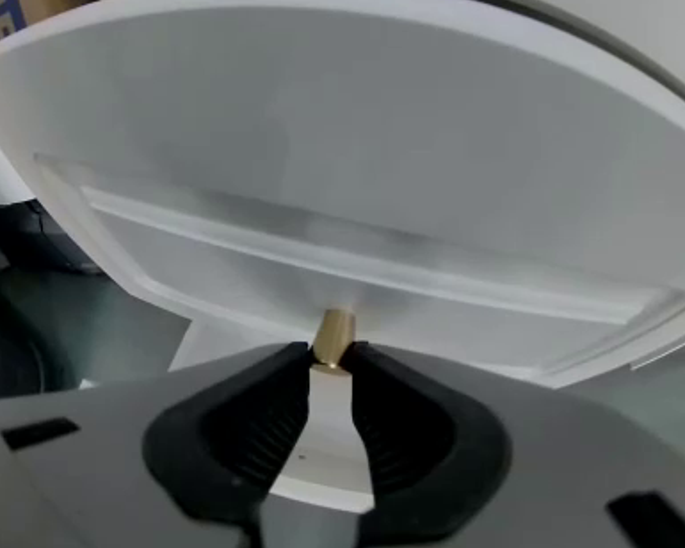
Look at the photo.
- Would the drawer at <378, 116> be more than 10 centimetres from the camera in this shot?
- No
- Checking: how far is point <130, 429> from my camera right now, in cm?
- The depth of point <130, 429> is 5.1 centimetres.
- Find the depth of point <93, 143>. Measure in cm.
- In this image, the depth of point <93, 143> is roughly 7.3 centimetres.
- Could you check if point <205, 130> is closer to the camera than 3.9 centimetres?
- No
